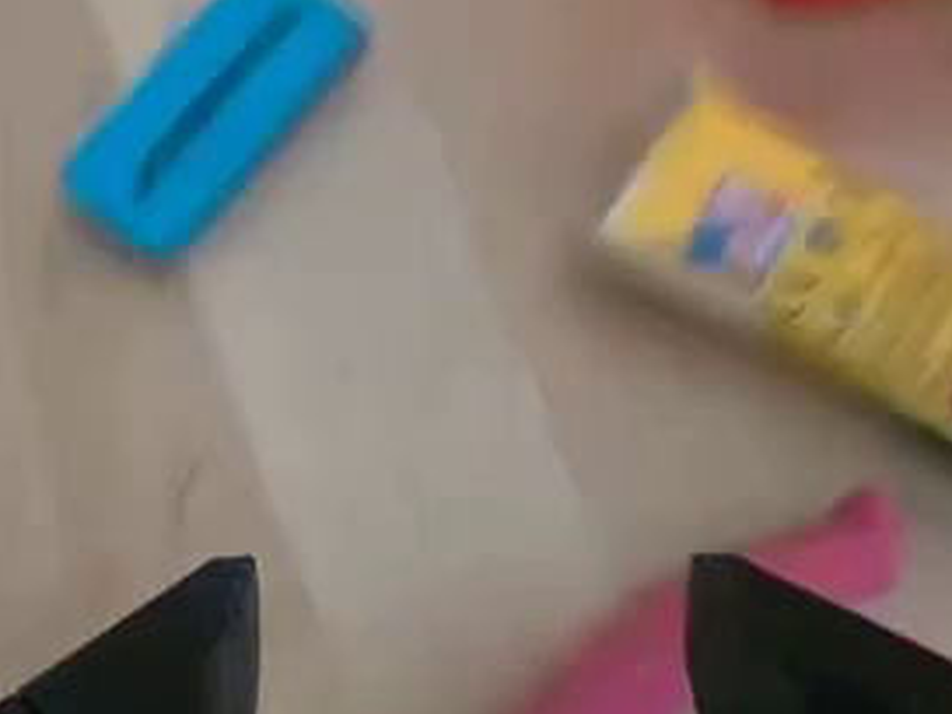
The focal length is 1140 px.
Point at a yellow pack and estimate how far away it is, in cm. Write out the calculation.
Location: (880, 295)
Opposite edges: (842, 386), (936, 218)
Size in pixels = √((936 - 842)² + (386 - 218)²) = 193 px
Physical size ≈ 3.0 cm
Distance = focal length × physical size / size in pixels = 1140 × 3.0 / 193 = 17.7 cm
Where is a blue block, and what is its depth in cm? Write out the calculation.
Location: (222, 99)
Opposite edges: (156, 56), (271, 159)
Size in pixels = √((271 - 156)² + (159 - 56)²) = 154 px
Physical size ≈ 2.4 cm
Distance = focal length × physical size / size in pixels = 1140 × 2.4 / 154 = 17.8 cm
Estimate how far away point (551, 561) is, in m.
0.181
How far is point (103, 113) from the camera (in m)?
0.187
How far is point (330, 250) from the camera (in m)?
0.187
